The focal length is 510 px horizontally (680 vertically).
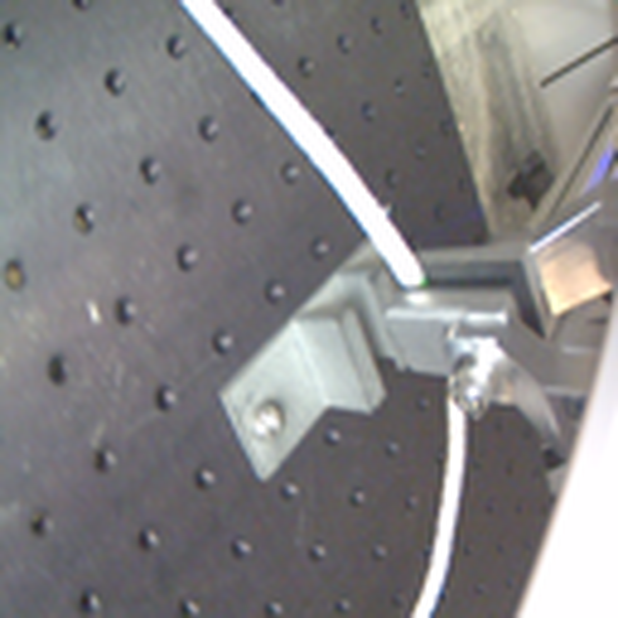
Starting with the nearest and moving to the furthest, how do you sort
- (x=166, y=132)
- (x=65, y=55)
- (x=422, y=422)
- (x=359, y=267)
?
(x=65, y=55) → (x=166, y=132) → (x=359, y=267) → (x=422, y=422)

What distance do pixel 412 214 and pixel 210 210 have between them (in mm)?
102

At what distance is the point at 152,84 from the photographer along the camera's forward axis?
153mm

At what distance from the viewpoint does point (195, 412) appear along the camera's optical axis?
0.161 m

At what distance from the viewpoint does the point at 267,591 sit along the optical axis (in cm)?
17.6

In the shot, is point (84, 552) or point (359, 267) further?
point (359, 267)

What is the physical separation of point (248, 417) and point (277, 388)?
0.014 m

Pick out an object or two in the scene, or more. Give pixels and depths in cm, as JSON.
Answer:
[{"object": "small grey fixture", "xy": [316, 393], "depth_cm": 18.8}]

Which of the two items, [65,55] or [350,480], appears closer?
[65,55]

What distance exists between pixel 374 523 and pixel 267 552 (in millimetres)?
54

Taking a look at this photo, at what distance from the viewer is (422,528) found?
227 millimetres

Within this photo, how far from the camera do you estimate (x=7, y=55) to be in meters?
0.125

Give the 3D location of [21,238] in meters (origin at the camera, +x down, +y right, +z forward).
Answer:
(-0.015, -0.080, 0.129)

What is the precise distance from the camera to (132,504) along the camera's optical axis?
0.147m

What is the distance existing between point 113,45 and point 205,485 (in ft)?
0.364

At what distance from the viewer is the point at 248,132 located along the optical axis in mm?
175

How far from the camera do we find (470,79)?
18.68 inches

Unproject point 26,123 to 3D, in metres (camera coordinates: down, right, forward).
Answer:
(-0.040, -0.080, 0.129)
